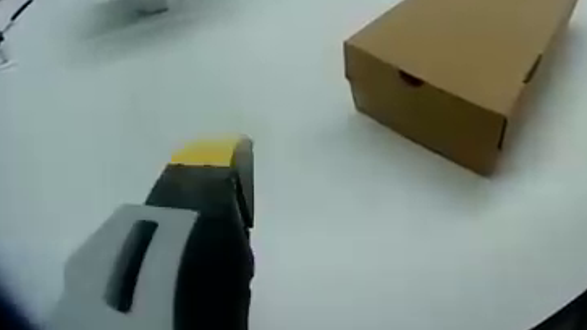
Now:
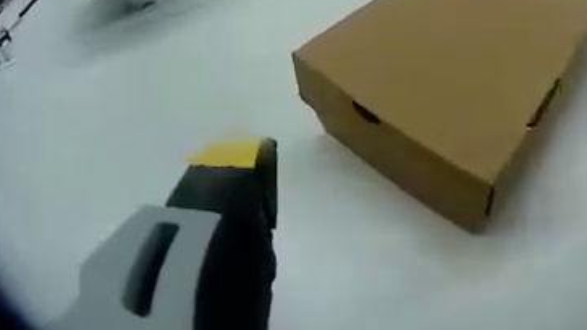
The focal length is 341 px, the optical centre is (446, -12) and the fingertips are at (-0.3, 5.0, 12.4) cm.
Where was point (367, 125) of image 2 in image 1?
[406, 90]
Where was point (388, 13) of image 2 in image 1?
[412, 14]
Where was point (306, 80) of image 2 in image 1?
[355, 61]
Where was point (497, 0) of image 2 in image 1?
[491, 5]
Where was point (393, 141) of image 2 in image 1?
[428, 99]
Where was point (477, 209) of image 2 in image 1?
[491, 144]
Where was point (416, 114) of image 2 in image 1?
[446, 77]
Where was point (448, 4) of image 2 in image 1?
[456, 7]
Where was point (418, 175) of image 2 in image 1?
[443, 126]
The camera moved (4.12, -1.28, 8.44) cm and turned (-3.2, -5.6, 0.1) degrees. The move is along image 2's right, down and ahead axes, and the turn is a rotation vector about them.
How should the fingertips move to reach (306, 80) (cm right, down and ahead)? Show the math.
Same point in image 1: (355, 61)
Lens distortion: too large to triangulate
Depth ≈ 21.2 cm
Right of the camera ≈ -9.5 cm
Down from the camera ≈ 6.2 cm
From the fingertips = (right, down, depth) - fingertips = (-9.5, 6.2, 21.2) - (-0.3, 5.0, 12.4) = (-9.2, 1.2, 8.8) cm
Between the fingers? no
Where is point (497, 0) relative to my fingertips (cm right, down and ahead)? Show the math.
Same point in image 1: (491, 5)
Lens distortion: small
Without the rotation = (491, 5) rotated by (3.2, 5.6, -0.1) degrees = (525, -14)
Disparity in x = 525 - 497 = 28 px
Pixels from centre = 525 - 446 = 79 px
Depth = (focal length * move right - pixels from centre * move ahead) / disparity = (341 * 4.12 - 79 * 8.44) / 28 = (1404.92 - 666.76) / 28 = 738.16 / 28 = 26.4 cm
Right of the camera = (x - centre x) * depth / focal length = (497 - 446) * 26.4 / 341 = 3.9 cm
Down from the camera = (y - centre y) * depth / focal length = (0 - (-12)) * 26.4 / 341 = 0.9 cm
From the fingertips = (right, down, depth) - fingertips = (3.9, 0.9, 26.4) - (-0.3, 5.0, 12.4) = (4.2, -4.1, 14.0) cm
Between the fingers? no
